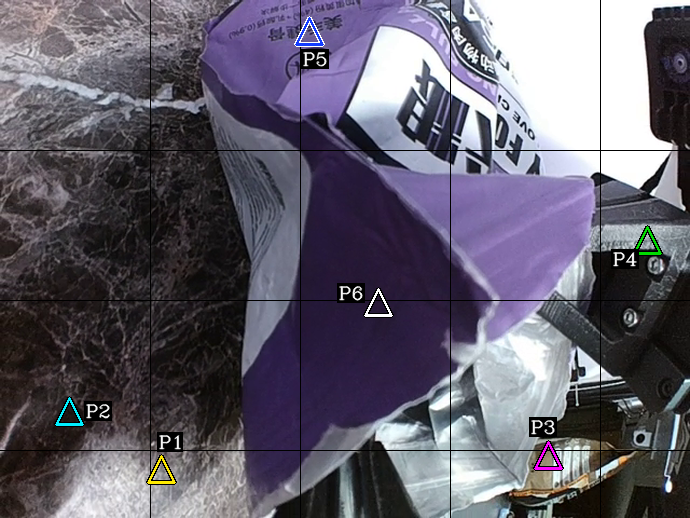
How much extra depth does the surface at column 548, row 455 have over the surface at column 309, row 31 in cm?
46.4 cm
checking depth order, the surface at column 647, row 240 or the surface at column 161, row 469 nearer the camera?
the surface at column 647, row 240
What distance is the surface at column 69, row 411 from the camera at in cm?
9.6 cm
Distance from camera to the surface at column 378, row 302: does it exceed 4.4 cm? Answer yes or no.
yes
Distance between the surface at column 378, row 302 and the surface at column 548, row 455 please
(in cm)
78.9 cm
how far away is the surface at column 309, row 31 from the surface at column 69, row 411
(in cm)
16.8 cm
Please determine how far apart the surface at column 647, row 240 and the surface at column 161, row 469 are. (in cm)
19.4 cm
